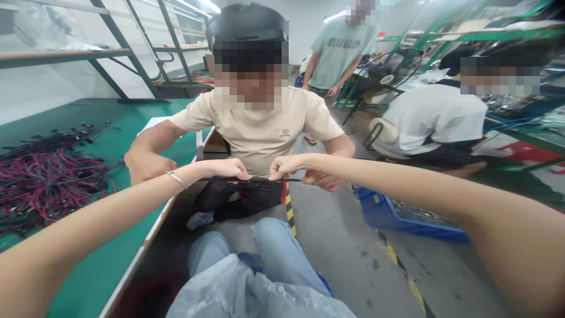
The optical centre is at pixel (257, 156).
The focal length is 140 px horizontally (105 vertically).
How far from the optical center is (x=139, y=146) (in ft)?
1.09

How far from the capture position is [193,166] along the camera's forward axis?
0.24 m

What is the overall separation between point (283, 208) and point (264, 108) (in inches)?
44.47

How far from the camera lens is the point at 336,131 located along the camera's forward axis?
537mm

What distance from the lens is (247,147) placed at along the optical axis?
0.59m

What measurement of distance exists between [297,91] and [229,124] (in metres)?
0.30

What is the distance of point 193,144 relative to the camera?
73.3cm

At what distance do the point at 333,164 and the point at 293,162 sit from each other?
0.07m

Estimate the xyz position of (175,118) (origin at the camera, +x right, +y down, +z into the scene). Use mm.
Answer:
(-306, -188, 512)

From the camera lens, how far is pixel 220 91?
1.531ft

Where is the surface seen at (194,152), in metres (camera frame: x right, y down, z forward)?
(-0.312, -0.028, 0.678)

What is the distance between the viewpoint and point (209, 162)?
248 millimetres

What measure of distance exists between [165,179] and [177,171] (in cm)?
2.4

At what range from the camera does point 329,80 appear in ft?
4.69

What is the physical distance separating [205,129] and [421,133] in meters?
1.46

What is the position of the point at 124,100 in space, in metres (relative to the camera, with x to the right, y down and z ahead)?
(-1.087, -0.607, 1.122)

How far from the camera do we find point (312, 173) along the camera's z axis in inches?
12.56
